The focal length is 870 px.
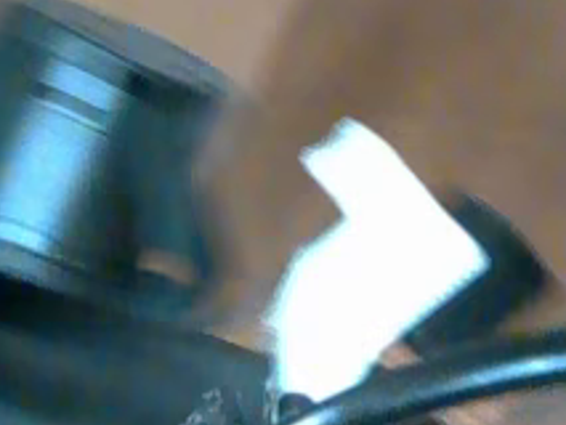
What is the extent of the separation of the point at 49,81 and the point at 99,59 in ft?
0.04

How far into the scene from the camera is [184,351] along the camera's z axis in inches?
9.16

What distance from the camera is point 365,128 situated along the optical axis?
58.7cm

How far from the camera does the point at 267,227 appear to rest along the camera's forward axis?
26.78 inches

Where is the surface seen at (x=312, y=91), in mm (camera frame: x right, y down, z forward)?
(24, -100, 704)

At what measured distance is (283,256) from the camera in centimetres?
62.9

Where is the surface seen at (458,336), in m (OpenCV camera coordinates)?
(0.045, 0.031, 0.225)

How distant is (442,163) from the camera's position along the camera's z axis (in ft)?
1.58

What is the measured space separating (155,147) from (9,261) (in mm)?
43

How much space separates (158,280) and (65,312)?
25mm

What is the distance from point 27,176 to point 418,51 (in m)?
0.40

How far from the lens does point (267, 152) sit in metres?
0.75

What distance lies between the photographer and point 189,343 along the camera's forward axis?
23.5 cm

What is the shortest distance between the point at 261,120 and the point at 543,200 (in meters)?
0.44

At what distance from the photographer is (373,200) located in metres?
0.24

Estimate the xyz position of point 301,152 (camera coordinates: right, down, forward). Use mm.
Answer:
(15, -48, 675)

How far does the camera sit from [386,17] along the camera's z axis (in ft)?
2.05

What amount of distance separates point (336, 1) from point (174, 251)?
0.56 metres
